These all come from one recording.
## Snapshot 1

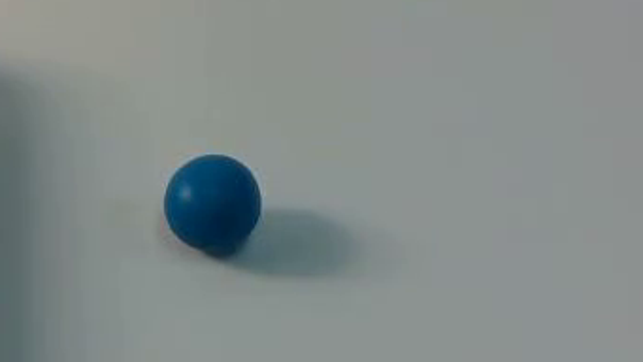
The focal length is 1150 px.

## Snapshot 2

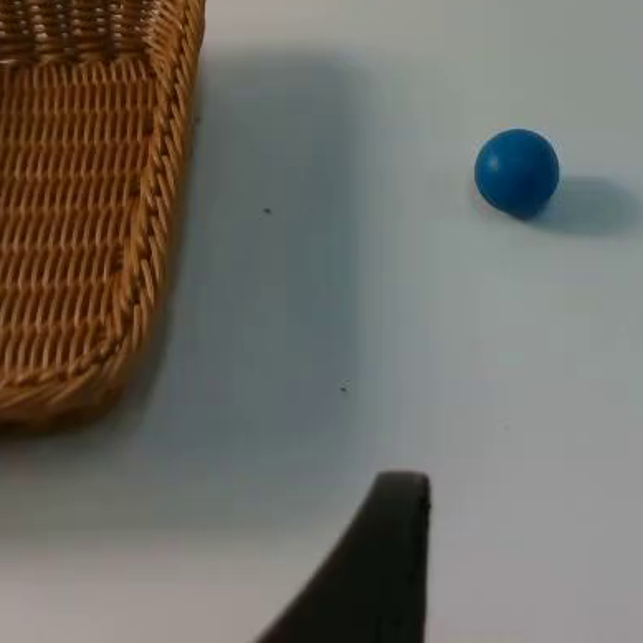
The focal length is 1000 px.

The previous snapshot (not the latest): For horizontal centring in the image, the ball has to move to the right.
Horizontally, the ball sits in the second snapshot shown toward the right.
